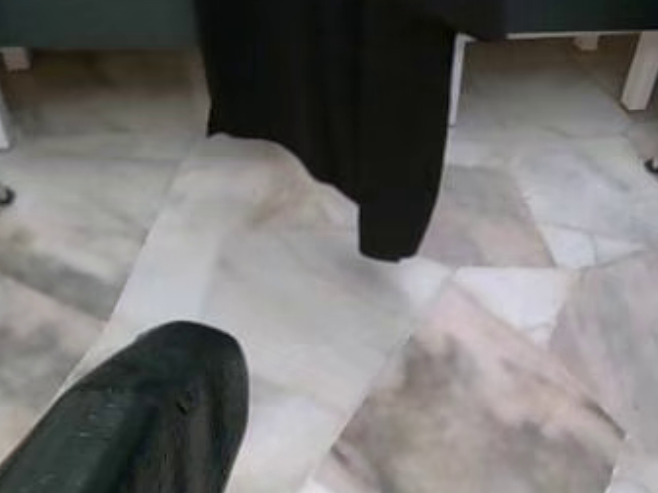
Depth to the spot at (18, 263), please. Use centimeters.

114.4 centimeters from the camera.

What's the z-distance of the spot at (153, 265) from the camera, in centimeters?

Roughly 114.1 centimeters.

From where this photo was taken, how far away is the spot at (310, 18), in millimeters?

Depth: 895 millimeters.

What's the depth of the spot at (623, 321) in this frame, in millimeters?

The camera is 1056 millimeters from the spot at (623, 321).

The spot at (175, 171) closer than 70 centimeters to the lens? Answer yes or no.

no

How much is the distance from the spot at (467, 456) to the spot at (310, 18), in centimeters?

The distance is about 52.4 centimeters.

